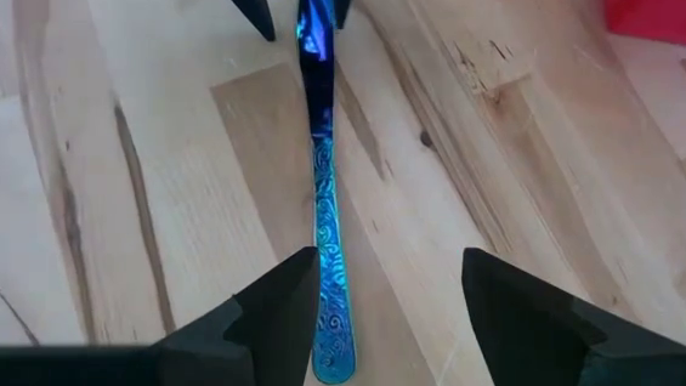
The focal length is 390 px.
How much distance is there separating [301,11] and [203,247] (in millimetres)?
128

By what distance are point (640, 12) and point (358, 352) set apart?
0.767ft

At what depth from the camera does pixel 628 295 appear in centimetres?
18.9

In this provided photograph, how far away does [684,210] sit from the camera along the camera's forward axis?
0.667 ft

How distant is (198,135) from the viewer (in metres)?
0.20

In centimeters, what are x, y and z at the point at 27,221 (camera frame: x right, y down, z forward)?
(-14.3, 1.3, 18.3)

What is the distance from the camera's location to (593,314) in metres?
0.07

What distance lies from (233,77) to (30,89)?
9.9cm

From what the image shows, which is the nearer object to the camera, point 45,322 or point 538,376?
point 538,376

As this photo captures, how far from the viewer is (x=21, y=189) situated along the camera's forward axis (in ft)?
0.61

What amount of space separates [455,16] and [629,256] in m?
0.16

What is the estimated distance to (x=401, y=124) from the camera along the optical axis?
0.680ft

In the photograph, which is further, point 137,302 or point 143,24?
point 143,24

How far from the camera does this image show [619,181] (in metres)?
0.21

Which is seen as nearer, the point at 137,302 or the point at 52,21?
the point at 137,302

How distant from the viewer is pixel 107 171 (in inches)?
7.53

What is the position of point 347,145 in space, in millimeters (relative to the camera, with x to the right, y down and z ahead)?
(3, -24, 202)

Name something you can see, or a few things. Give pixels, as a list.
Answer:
- patterned handle [324, 297]
